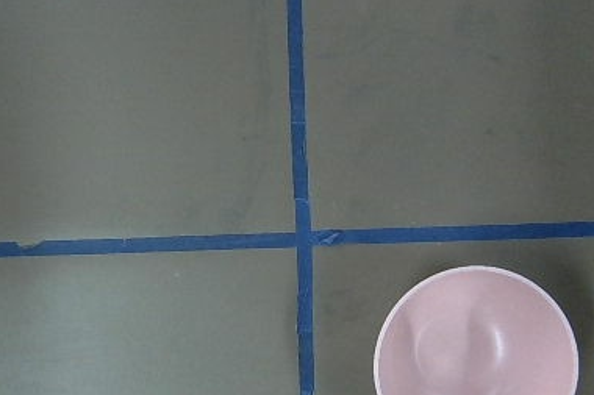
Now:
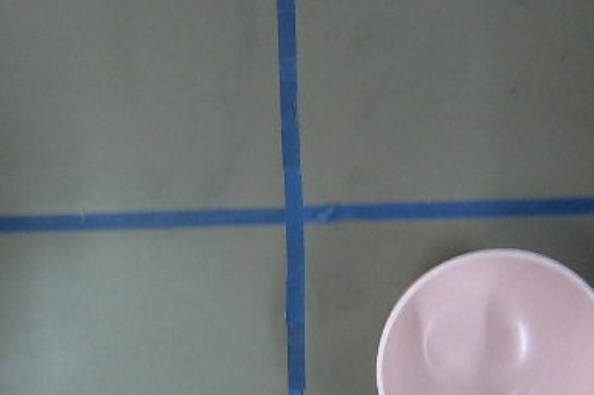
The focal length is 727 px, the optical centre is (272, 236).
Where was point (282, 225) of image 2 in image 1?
[293, 247]
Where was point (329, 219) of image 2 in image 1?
[333, 242]
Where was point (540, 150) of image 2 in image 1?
[511, 183]
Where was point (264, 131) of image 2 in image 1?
[278, 169]
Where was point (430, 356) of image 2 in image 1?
[421, 360]
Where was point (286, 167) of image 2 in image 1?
[297, 199]
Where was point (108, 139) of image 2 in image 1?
[146, 176]
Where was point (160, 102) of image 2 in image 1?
[190, 145]
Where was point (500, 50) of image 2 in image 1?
[476, 100]
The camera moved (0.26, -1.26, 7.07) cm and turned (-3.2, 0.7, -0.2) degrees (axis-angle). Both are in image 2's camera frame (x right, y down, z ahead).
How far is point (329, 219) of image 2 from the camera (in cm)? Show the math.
Match in image 1: (333, 242)
Lens distortion: small
Corrected for the turn = (333, 242) rotated by (3.2, -0.7, 0.2) degrees = (324, 202)
Parallax in y = 202 - 219 = -17 px
Pixels from centre = 202 - 236 = -34 px
Depth = (focal length * move down - pixels from centre * move ahead) / parallax = (727 * (-1.26) - (-34) * 7.07) / (-17) = (-916.02 - (-240.38)) / (-17) = -675.64 / (-17) = 39.7 cm
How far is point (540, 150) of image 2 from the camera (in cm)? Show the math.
Match in image 1: (511, 183)
Lens distortion: small
Corrected for the turn = (511, 183) rotated by (3.2, -0.7, 0.2) degrees = (503, 143)
Parallax in x = 503 - 540 = -37 px
Pixels from centre = 503 - 272 = 231 px
Depth = (focal length * move right - pixels from centre * move ahead) / parallax = (727 * 0.26 - 231 * 7.07) / (-37) = (189.02 - 1633.17) / (-37) = -1444.15 / (-37) = 39.0 cm
